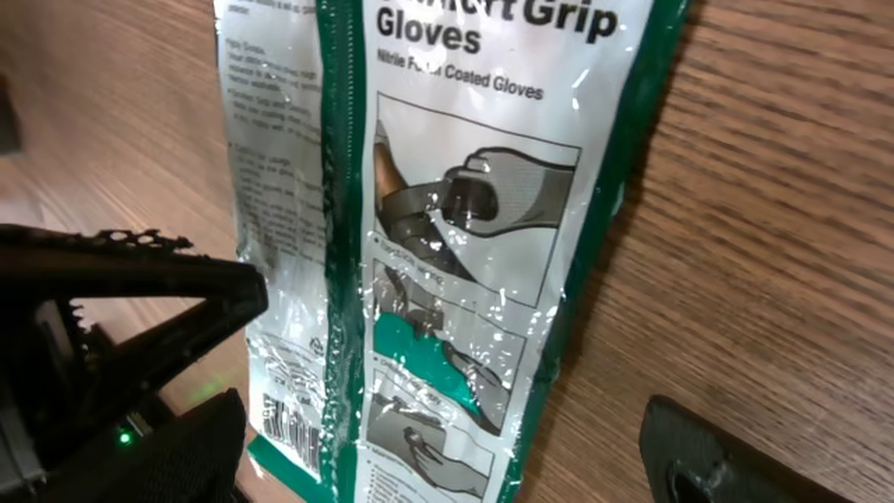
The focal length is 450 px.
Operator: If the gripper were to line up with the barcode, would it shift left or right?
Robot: left
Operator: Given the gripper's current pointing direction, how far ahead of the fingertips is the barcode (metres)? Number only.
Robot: 0.081
